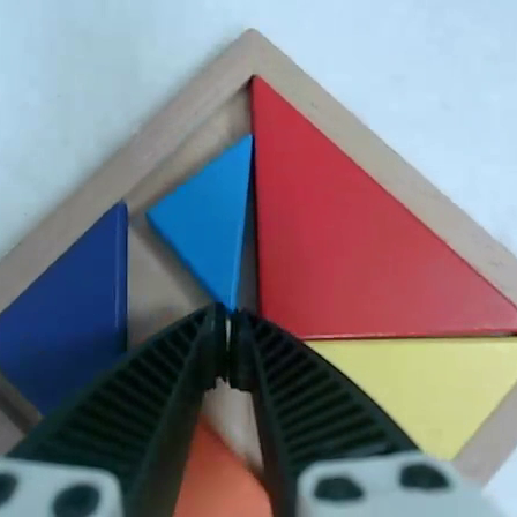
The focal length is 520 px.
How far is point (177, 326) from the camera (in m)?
0.115
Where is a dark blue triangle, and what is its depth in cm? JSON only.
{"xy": [60, 335], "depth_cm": 12.7}
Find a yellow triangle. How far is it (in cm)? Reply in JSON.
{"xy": [440, 387], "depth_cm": 12.9}
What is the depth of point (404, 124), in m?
0.148
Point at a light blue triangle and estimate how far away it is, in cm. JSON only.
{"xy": [199, 217], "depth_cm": 13.2}
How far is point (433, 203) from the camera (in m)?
0.138
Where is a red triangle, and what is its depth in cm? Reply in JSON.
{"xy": [352, 268], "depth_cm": 13.2}
